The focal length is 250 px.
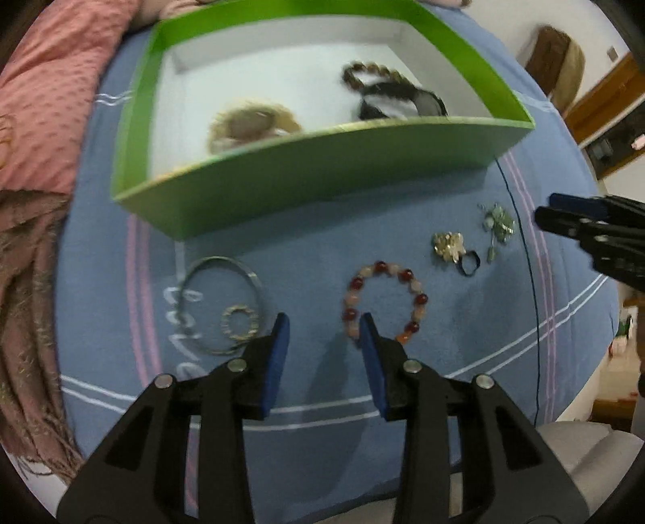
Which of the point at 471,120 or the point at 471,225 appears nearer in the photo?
the point at 471,120

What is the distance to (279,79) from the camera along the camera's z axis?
178mm

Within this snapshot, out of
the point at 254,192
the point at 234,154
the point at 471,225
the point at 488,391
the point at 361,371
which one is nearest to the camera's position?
the point at 488,391

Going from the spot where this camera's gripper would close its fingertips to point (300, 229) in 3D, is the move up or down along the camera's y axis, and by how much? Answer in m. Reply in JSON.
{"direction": "up", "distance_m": 0.052}

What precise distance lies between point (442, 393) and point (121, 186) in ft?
0.477

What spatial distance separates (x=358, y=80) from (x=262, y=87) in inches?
3.33

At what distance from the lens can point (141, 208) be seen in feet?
0.293

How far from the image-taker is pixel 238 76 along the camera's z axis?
0.175 meters

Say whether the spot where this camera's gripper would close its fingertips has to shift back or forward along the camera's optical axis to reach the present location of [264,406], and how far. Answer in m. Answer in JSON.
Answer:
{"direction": "back", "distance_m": 0.066}

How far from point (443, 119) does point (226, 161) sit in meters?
0.104

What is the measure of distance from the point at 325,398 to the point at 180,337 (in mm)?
98

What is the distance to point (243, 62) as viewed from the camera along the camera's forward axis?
18.0 cm

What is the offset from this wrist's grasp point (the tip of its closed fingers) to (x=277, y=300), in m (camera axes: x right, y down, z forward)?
(-0.026, -0.009, 0.013)

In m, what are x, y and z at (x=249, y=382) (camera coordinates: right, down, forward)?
(-0.024, 0.041, 0.071)

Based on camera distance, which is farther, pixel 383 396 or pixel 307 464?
pixel 307 464

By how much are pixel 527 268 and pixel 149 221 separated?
0.283m

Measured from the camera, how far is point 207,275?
142 mm

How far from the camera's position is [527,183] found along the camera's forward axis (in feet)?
0.615

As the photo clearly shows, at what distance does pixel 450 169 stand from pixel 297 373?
18.2 cm

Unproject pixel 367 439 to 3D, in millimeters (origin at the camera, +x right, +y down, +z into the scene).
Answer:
(30, 121, 129)

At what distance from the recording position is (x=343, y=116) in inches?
6.85

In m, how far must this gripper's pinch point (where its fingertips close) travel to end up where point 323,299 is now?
0.018

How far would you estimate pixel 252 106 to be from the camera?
123mm

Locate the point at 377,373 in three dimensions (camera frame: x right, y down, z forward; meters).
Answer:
(0.020, 0.042, 0.081)

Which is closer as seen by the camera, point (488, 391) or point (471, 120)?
point (488, 391)

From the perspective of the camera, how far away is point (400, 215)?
162 millimetres

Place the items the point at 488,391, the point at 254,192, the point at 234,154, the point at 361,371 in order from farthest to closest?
1. the point at 361,371
2. the point at 254,192
3. the point at 234,154
4. the point at 488,391
